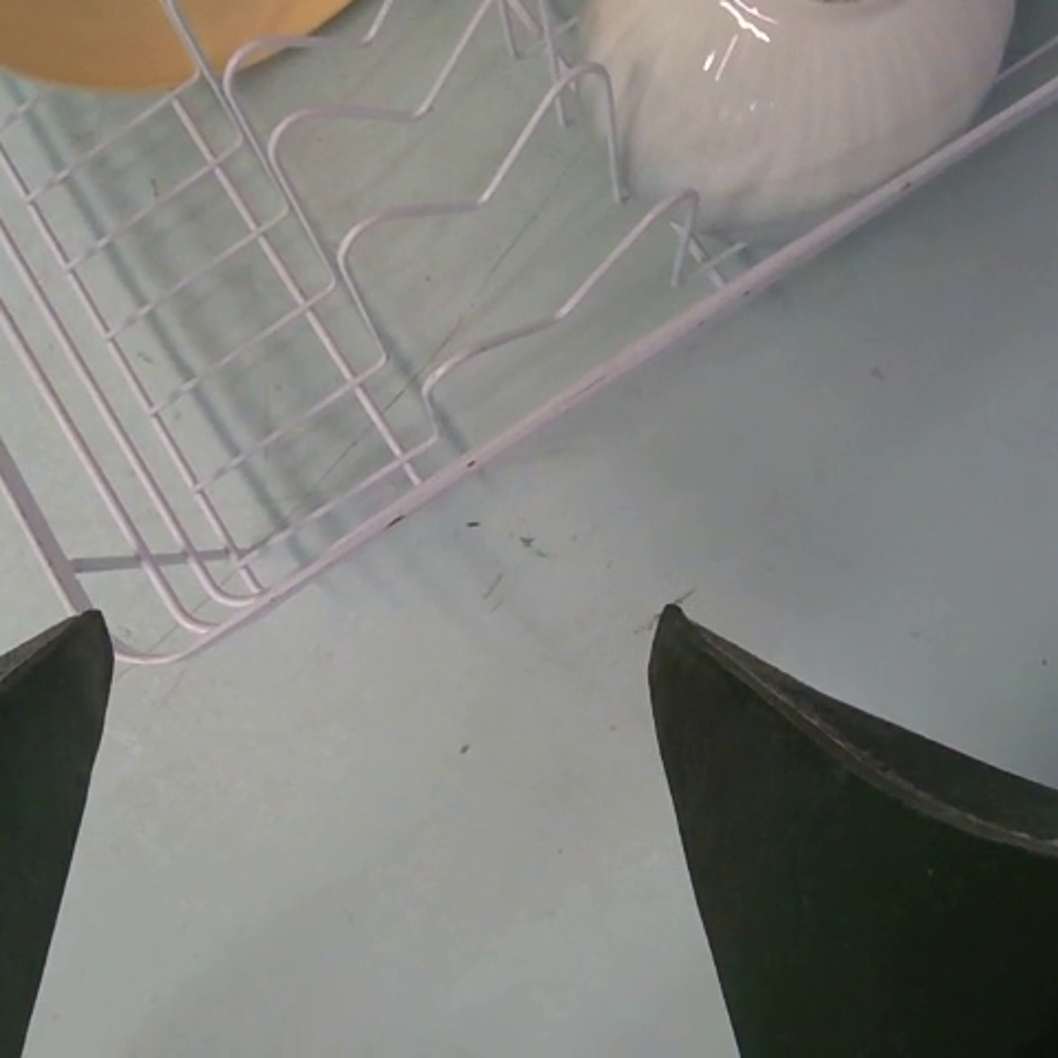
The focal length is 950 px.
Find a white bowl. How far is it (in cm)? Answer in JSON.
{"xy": [785, 98], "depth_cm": 23.8}
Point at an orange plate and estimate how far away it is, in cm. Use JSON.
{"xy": [102, 45], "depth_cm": 28.9}
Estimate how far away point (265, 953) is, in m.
0.314
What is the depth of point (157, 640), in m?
0.329
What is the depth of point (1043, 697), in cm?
28.6
